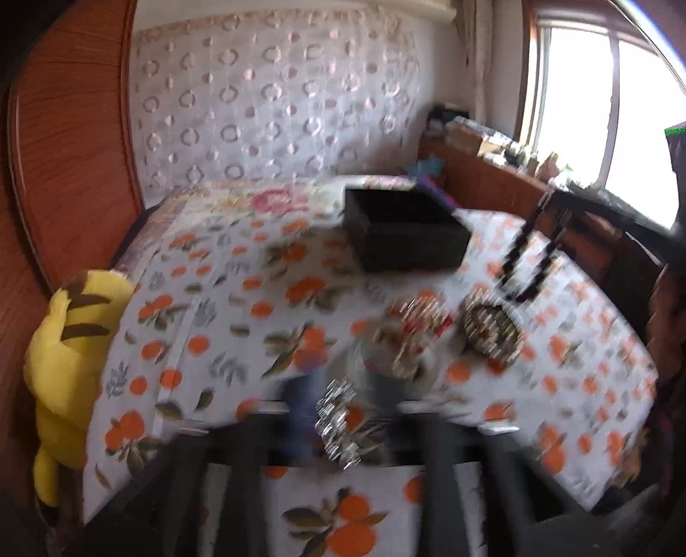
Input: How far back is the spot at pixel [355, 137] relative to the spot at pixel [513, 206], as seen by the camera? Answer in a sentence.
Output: My estimate is 0.61 m.
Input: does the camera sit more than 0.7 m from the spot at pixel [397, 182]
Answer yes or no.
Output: yes
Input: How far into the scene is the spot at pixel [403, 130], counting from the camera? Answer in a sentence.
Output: It's 1.93 m away.
